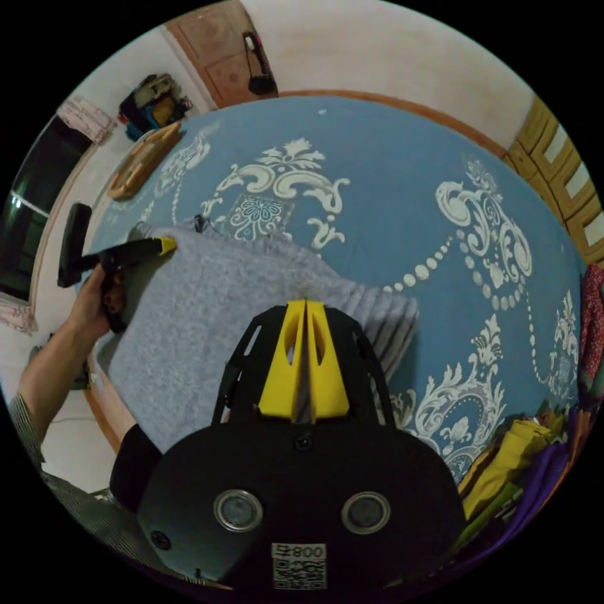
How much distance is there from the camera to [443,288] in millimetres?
182

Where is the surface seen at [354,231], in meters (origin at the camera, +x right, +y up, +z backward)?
(0.067, 0.101, -0.214)

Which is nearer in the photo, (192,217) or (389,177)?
(389,177)

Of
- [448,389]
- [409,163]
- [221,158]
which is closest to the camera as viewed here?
[448,389]

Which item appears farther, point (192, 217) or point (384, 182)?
point (192, 217)

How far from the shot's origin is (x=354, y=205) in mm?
220

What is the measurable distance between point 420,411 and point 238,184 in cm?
44.7

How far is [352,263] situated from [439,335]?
14.1 cm

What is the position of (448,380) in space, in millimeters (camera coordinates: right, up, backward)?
(177, -89, -161)

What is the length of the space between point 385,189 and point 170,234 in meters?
0.365

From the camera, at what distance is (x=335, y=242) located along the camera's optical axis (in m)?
0.217

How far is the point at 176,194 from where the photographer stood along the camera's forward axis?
0.301 meters

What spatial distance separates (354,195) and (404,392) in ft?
0.892

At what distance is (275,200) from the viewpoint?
244 millimetres

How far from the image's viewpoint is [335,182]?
23.0 cm

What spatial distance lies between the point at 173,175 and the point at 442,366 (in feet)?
2.316

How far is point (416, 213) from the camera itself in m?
0.202

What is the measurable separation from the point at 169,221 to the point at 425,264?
1.551 feet

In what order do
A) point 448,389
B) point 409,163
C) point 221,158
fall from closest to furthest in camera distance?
point 448,389
point 409,163
point 221,158

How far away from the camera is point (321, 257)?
0.217 m

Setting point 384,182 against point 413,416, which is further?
point 384,182

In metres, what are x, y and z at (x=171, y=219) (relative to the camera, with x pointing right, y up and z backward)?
(-0.284, 0.189, -0.286)

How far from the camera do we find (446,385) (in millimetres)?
161
